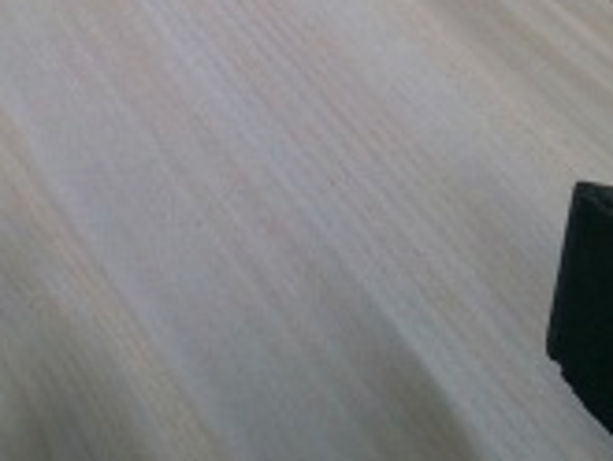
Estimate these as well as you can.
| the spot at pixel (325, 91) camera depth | 14.5 centimeters |
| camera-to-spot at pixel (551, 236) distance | 14.1 centimeters |
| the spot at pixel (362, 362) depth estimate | 12.6 centimeters |
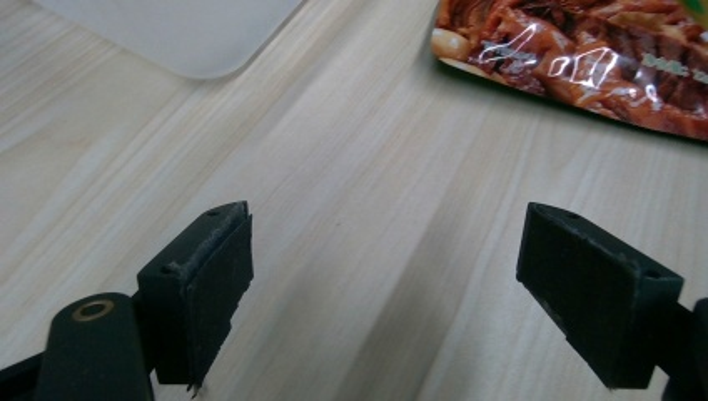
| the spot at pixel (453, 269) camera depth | 13.4 centimeters |
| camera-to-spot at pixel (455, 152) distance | 15.5 centimeters |
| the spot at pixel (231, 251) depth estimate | 8.1 centimeters |
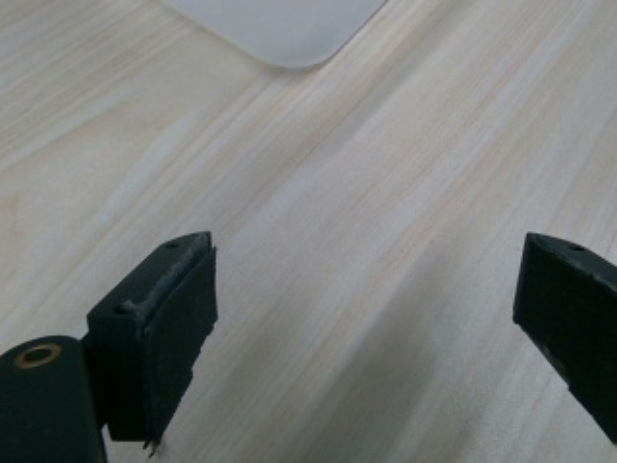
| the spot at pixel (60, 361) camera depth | 6.3 centimeters |
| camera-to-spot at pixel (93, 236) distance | 13.8 centimeters |
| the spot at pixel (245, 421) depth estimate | 11.7 centimeters |
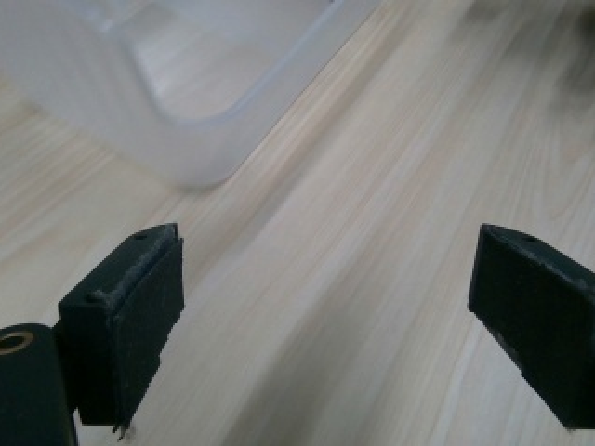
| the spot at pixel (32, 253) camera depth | 16.7 centimeters |
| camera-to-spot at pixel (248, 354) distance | 15.4 centimeters |
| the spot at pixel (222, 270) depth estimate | 17.1 centimeters |
